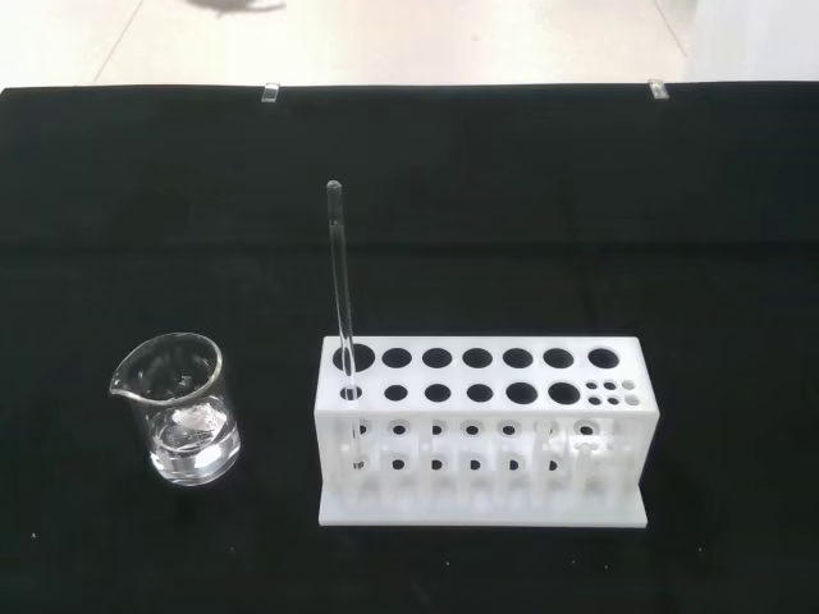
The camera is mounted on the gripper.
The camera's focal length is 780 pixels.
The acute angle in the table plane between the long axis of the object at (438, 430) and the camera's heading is 89 deg.
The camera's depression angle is 43 deg.
